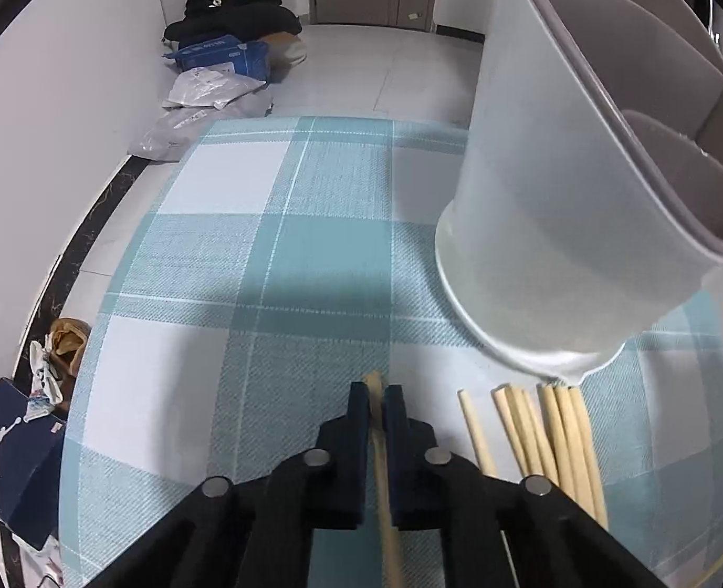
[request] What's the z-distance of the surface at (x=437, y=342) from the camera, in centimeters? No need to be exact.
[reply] 14 cm
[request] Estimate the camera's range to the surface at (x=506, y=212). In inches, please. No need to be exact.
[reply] 3 in
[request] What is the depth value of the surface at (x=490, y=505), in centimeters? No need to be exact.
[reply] 6 cm
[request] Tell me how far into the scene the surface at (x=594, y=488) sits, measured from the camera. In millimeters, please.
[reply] 97 mm
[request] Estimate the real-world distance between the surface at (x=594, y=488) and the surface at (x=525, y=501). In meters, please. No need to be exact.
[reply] 0.09 m
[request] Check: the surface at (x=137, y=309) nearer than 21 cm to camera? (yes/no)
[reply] yes
